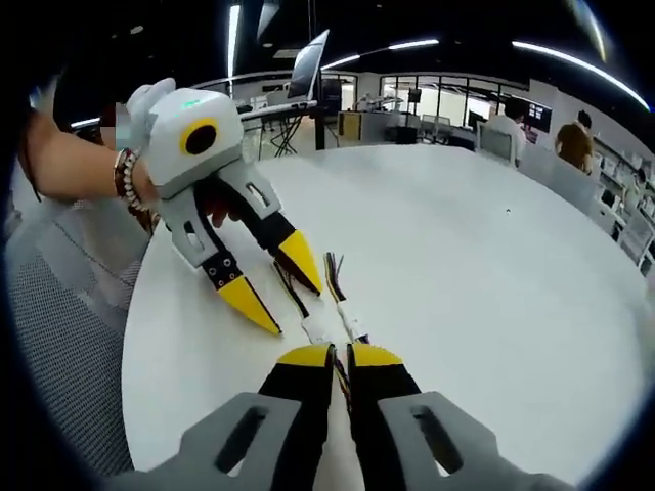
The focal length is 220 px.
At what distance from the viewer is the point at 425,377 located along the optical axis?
11.6 cm

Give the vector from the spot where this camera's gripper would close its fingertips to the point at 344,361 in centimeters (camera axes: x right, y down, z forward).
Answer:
(-0.5, 1.9, 0.2)

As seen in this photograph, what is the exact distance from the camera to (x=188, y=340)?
0.134 m

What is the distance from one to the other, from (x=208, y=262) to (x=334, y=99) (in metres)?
6.106

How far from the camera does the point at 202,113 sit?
92 mm

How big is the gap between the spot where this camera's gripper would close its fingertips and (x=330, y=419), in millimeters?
56

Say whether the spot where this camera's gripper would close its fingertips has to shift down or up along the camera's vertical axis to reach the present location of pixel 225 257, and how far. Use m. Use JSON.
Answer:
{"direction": "up", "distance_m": 0.050}

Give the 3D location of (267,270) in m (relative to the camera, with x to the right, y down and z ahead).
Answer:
(-0.065, 0.020, 0.201)

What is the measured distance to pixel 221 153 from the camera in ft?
0.429

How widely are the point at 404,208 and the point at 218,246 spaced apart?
25.2 cm

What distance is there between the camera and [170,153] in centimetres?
9.5

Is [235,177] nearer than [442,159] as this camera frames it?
Yes

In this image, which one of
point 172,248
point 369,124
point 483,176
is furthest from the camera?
point 369,124

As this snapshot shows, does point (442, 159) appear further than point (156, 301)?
Yes

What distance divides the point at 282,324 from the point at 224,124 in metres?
0.149

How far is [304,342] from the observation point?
0.142m

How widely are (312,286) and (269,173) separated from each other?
36.6 cm

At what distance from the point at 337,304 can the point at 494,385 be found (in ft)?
0.468

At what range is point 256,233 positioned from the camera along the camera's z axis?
15.6cm

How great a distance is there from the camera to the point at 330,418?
3.88 inches

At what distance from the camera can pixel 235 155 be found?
149mm

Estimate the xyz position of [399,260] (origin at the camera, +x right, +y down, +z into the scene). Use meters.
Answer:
(0.064, 0.011, 0.210)

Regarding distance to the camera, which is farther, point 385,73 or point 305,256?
point 385,73

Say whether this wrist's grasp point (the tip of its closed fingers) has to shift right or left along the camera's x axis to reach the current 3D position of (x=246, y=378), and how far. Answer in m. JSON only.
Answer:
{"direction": "left", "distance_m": 0.071}

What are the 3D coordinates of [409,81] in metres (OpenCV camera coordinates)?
(2.038, -4.612, 4.353)

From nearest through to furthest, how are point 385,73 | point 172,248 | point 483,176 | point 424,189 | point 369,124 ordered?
point 172,248 → point 424,189 → point 483,176 → point 369,124 → point 385,73

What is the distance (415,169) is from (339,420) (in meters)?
0.504
